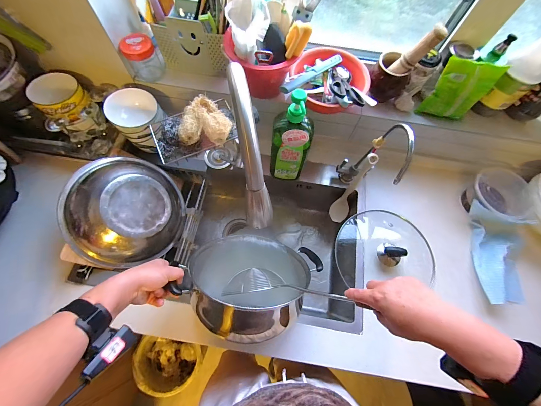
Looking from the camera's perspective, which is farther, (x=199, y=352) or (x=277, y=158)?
(x=199, y=352)

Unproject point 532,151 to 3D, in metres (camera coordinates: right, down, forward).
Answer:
(0.709, -0.139, 0.648)

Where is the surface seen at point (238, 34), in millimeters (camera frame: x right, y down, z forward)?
(-63, -327, 463)

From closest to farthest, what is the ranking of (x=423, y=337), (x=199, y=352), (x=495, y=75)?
1. (x=423, y=337)
2. (x=495, y=75)
3. (x=199, y=352)

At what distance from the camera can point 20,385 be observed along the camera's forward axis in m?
0.231

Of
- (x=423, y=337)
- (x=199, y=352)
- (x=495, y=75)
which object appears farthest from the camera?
(x=199, y=352)

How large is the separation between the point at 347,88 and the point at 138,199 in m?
0.561

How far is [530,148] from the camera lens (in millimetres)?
648

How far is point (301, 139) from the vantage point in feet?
1.685

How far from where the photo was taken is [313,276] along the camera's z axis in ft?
2.588

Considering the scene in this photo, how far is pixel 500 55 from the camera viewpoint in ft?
1.737

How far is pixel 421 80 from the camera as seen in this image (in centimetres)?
57.4

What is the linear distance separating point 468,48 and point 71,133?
3.216 feet

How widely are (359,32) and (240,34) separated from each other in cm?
39.3

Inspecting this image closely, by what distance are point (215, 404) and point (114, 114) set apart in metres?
0.692

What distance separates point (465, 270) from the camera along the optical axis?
0.617 metres

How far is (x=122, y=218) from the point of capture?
556 mm

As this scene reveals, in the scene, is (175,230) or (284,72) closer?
(284,72)

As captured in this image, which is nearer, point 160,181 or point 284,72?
point 284,72

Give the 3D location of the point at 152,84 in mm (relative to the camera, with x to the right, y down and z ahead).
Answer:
(-314, -314, 632)

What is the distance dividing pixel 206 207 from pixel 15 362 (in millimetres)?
622

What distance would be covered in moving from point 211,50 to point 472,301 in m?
0.887

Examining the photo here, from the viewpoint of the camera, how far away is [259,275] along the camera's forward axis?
524 millimetres
